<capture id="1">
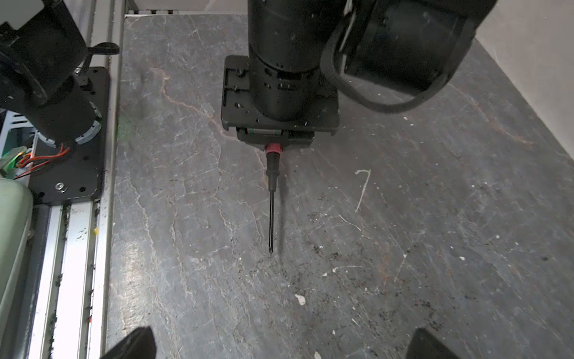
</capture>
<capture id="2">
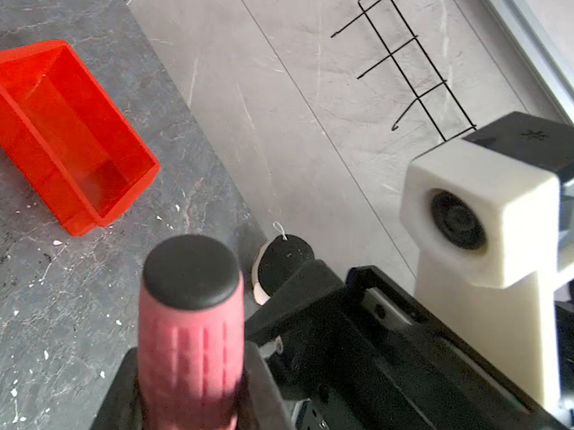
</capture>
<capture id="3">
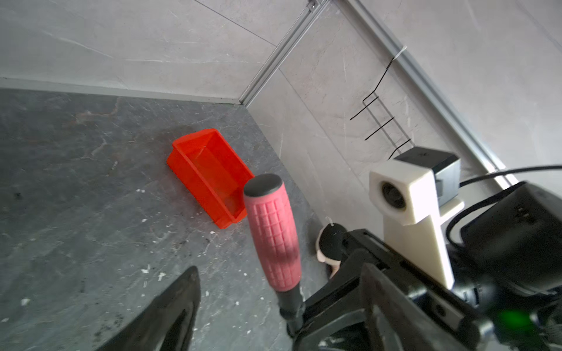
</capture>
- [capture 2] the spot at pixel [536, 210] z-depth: 11.7 cm
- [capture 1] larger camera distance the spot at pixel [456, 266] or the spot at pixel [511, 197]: the spot at pixel [511, 197]
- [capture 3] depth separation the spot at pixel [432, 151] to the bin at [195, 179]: 25.7 cm
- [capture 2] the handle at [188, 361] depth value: 6.4 cm
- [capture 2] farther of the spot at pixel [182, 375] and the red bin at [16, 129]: the red bin at [16, 129]
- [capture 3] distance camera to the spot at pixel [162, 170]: 40.1 cm
